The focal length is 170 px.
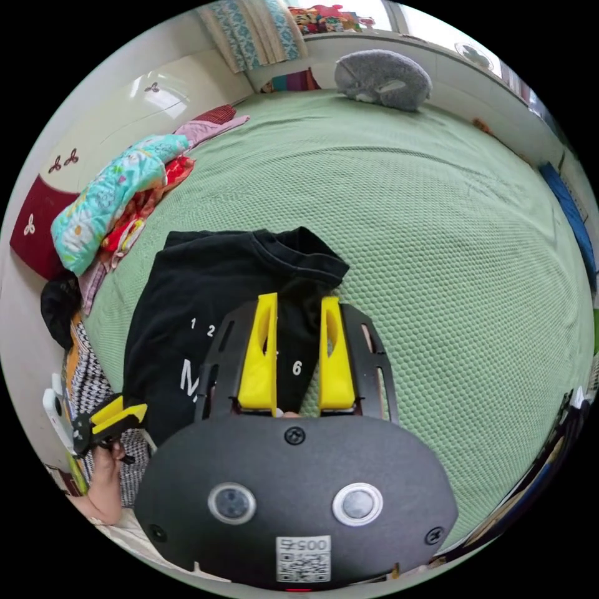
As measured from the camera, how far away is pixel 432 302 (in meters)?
0.152

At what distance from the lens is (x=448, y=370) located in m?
0.130

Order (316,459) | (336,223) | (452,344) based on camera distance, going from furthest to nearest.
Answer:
(336,223) > (452,344) > (316,459)

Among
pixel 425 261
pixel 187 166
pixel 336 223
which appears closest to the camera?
pixel 425 261

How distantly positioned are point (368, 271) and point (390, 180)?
170mm

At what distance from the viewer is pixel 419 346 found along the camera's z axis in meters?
0.145

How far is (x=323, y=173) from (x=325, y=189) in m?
0.044

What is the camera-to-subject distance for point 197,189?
0.323 m

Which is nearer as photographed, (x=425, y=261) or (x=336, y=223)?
(x=425, y=261)

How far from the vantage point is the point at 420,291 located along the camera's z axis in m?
0.159

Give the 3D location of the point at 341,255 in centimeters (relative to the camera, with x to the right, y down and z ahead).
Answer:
(4.5, -5.4, 18.7)

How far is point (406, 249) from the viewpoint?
173 millimetres

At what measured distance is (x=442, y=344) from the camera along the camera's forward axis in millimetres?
139

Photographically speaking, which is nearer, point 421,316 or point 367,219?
point 421,316

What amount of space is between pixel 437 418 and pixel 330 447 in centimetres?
16.4

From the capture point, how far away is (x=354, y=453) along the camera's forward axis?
1.58 inches

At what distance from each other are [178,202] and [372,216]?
443mm

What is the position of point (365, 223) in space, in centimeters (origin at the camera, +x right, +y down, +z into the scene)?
(7.9, -9.8, 19.2)

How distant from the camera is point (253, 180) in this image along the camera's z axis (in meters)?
0.264

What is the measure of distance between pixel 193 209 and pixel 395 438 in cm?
42.2

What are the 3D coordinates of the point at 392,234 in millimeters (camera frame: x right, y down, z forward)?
(108, -82, 181)

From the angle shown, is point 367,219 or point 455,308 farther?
point 367,219

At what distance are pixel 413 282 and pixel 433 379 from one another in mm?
101
